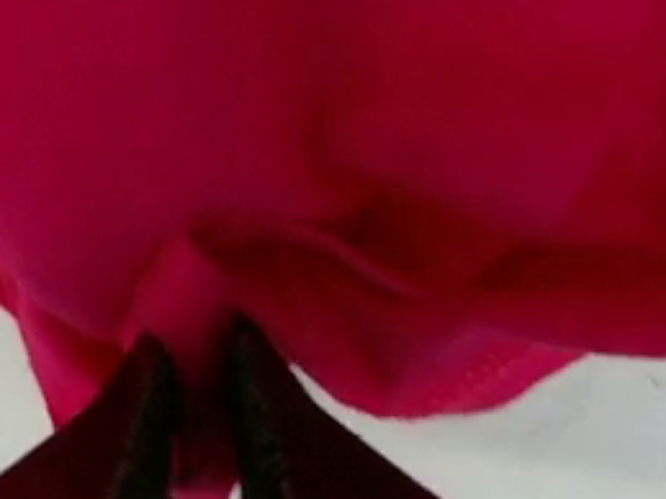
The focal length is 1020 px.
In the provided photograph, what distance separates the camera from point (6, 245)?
12.5 cm

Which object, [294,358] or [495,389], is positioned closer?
[294,358]

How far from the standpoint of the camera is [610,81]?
124 millimetres

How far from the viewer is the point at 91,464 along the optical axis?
0.307ft

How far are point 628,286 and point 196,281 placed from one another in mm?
57

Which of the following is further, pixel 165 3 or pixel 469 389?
pixel 469 389

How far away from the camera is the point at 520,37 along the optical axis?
0.12 meters

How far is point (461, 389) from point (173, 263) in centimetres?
5.3

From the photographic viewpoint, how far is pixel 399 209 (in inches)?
5.18

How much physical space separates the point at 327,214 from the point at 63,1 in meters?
0.04

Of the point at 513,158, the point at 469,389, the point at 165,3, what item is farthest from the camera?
the point at 469,389

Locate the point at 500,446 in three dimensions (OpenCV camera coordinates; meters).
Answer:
(0.030, 0.035, 0.190)

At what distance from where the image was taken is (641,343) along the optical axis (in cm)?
14.1

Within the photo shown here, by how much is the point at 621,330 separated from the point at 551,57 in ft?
0.13

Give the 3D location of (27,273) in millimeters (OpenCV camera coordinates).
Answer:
(-40, 3, 128)

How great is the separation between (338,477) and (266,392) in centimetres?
2.4

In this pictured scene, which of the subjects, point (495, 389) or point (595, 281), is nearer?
point (595, 281)

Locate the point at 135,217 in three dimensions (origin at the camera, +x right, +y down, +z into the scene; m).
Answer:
(-0.025, -0.004, 0.123)

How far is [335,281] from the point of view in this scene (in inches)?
5.40

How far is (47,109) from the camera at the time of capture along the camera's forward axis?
0.368ft

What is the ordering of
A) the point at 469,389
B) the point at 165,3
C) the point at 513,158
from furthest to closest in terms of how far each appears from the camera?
the point at 469,389 > the point at 513,158 > the point at 165,3

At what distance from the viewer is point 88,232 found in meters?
0.12

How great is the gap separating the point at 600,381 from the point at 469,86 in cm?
7.3
